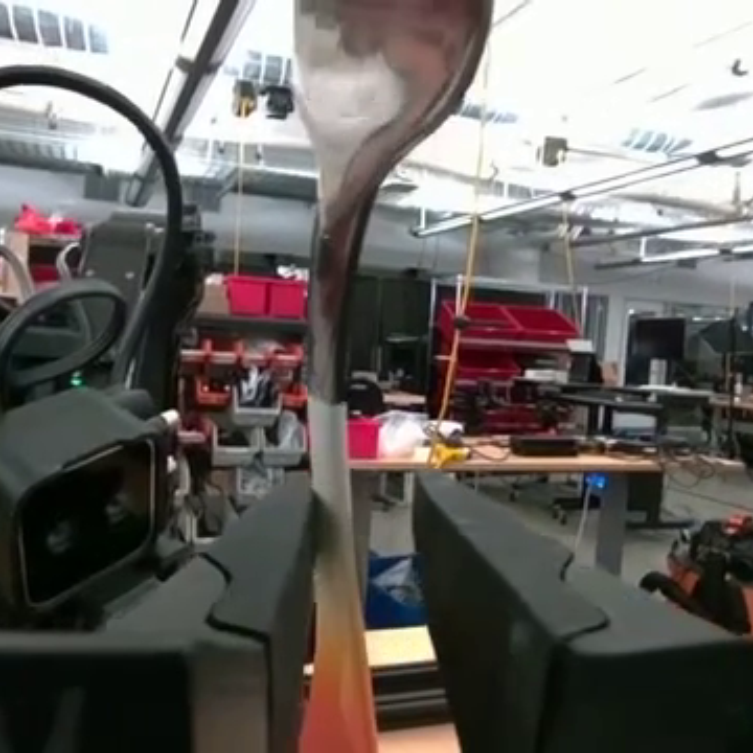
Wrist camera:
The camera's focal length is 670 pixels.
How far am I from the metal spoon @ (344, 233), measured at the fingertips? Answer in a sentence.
From the fingertips, the distance to the metal spoon @ (344, 233) comes to 1.6 inches.
